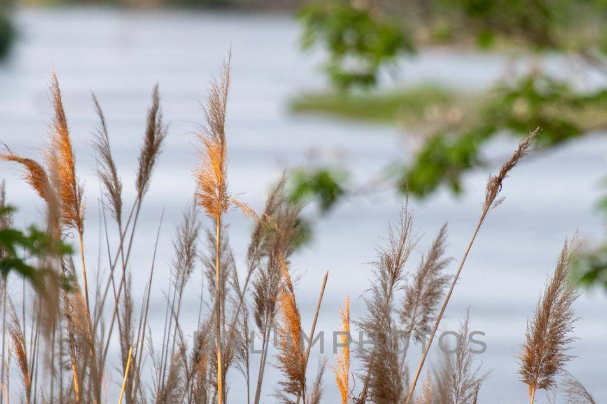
Is the reed plume @ (551, 327) nearer the camera than pixel (443, 30), or is it the reverse? Reply in plain English.
Between the reed plume @ (551, 327) and pixel (443, 30), the one that comes first in depth is the reed plume @ (551, 327).
Camera distance of the tan reed plume @ (213, 147) (metres)? Reply in plain English.
The camera sees the tan reed plume @ (213, 147) at a depth of 2.65 meters.
Tell me the distance from the viewpoint to pixel (292, 349). Give it in metres. Reply in plain English.
The distance from the camera to pixel (292, 349) is 2.64 meters.
Quick one: pixel (416, 126) nearer the lens than pixel (72, 217)?
no
I'd like to know the distance between the reed plume @ (551, 327) and pixel (443, 30). Give it in metres. Reply in plain English.
As the crow flies, the reed plume @ (551, 327) to pixel (443, 30) is 1.06 meters.
How much distance lies between the tan reed plume @ (213, 147) and pixel (72, 217), point to point (metres)? Reply in plain English.
The segment joining the tan reed plume @ (213, 147) and pixel (72, 217) has a length of 0.26 meters.
